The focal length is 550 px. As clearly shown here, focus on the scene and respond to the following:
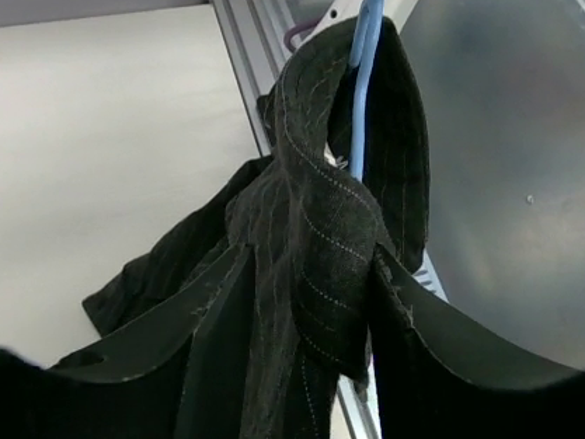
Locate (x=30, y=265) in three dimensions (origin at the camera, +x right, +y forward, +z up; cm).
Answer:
(-23.4, 49.4, -4.1)

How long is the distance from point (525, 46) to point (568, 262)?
1.001 ft

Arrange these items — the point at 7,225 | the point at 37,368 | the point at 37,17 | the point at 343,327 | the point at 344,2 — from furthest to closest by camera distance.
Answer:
the point at 37,17
the point at 7,225
the point at 344,2
the point at 343,327
the point at 37,368

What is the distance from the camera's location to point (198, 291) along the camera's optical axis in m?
0.11

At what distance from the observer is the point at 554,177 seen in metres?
0.61

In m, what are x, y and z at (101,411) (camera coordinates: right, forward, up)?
(-0.017, 0.049, -0.017)

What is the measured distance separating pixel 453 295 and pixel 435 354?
18.73 inches

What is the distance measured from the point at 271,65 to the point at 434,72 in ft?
0.66

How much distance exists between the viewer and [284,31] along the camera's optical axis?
2.162ft

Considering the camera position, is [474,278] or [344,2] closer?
[344,2]

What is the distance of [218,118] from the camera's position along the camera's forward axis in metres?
0.59

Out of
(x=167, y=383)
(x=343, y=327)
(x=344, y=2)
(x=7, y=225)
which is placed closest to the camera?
(x=167, y=383)

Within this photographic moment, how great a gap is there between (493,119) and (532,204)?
11.4 cm

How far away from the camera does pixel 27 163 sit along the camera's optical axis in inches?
21.22

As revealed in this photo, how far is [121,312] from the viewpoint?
1.555 ft

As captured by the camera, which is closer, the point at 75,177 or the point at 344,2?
the point at 344,2

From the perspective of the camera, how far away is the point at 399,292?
0.11 metres

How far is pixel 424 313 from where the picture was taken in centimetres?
9.6

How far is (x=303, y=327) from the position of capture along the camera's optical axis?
5.19 inches

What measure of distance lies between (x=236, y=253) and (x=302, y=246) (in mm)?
18

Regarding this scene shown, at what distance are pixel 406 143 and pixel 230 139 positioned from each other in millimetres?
371

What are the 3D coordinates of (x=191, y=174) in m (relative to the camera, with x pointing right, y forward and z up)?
(-0.102, 0.557, 0.046)

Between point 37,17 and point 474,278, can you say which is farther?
point 37,17
